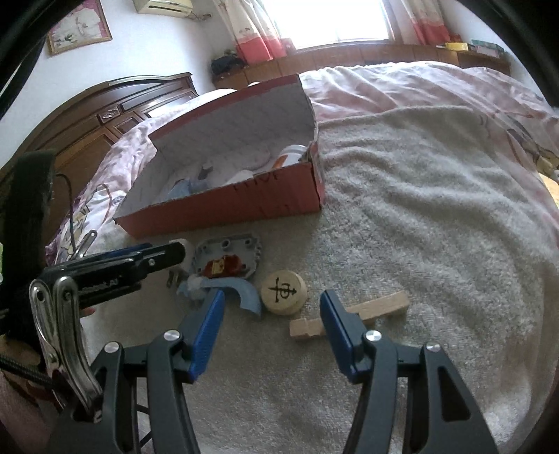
The picture puts point <339, 163> at a depth of 21 centimetres.
Measured from the camera, point <264, 279> sits behind point <238, 420> by 6 centimetres.
Between point <322, 385> and point <233, 73>, the nearer to the camera turns out to be point <322, 385>.
Seen from the camera, point <207, 66> lies at a depth of 180 centimetres.
Point <243, 74> is at a depth of 185 centimetres.
